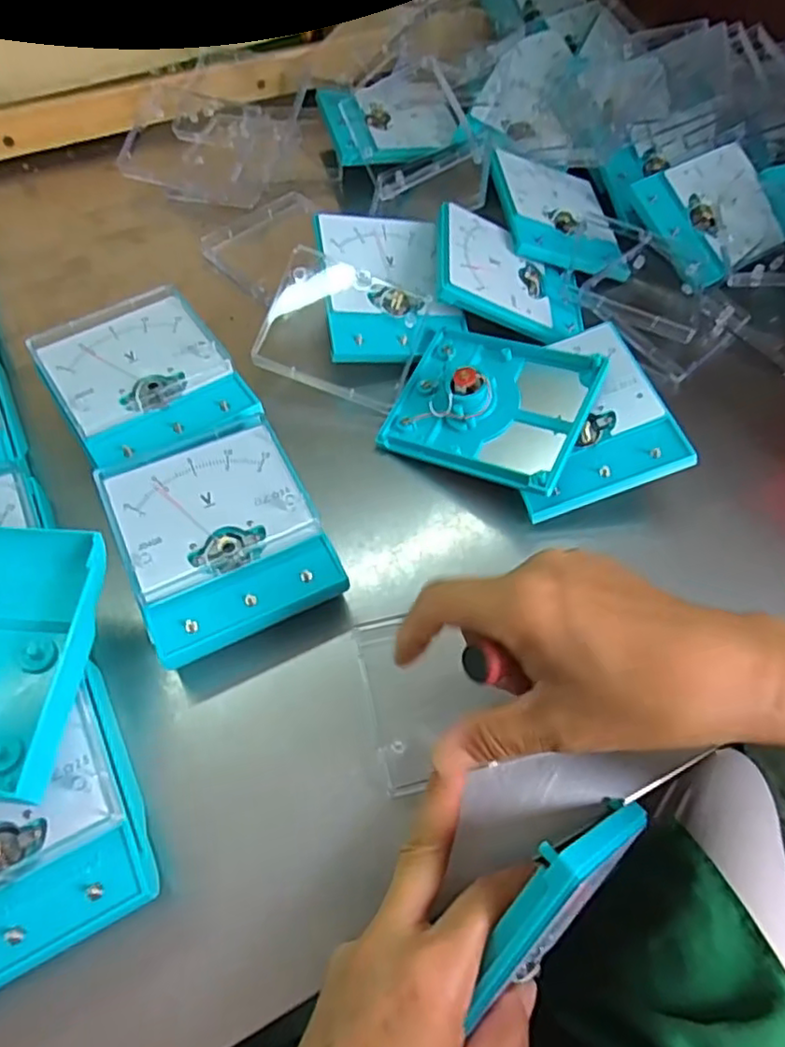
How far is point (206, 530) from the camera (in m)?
0.332
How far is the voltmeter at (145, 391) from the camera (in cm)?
40.6
